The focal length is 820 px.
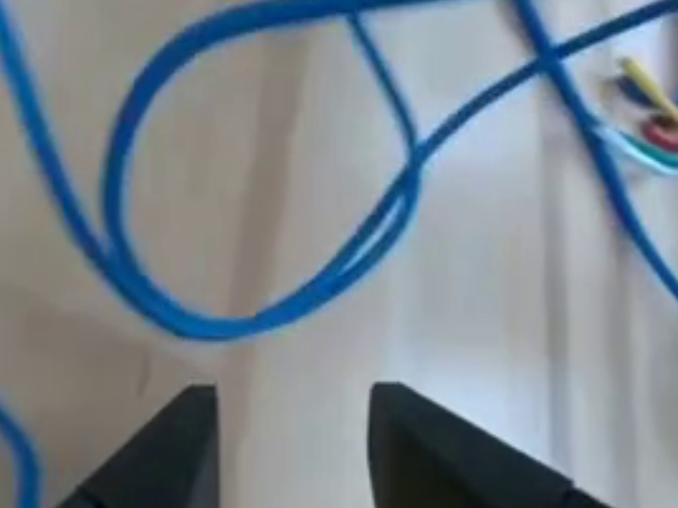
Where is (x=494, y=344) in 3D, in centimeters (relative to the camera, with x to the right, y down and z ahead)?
(3.8, 2.3, 21.1)

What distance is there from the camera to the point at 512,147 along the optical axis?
243 millimetres

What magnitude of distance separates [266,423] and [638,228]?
7.98 inches

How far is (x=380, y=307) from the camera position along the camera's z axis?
17.5 cm

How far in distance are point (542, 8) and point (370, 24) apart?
0.360ft

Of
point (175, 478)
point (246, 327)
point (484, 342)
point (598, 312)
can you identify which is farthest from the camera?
point (598, 312)

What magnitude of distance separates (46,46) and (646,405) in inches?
9.15

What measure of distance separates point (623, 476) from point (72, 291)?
7.78 inches

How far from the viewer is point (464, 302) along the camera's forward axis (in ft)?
0.67

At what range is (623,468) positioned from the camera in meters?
0.26

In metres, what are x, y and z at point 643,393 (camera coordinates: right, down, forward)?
(0.098, 0.046, 0.284)

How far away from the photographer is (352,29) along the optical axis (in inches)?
7.47

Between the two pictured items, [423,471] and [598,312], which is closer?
[423,471]

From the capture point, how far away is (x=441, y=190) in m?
0.21

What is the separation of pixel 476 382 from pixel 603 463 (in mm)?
70

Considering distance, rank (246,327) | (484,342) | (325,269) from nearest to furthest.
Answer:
(246,327), (325,269), (484,342)

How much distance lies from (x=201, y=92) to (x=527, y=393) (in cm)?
12.3

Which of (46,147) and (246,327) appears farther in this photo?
(246,327)

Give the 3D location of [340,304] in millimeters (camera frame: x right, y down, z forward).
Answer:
(0, 10, 164)

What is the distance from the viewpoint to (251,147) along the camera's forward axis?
15.3cm

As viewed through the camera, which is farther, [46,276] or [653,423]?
[653,423]

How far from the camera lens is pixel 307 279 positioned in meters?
0.16

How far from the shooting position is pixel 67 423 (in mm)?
109
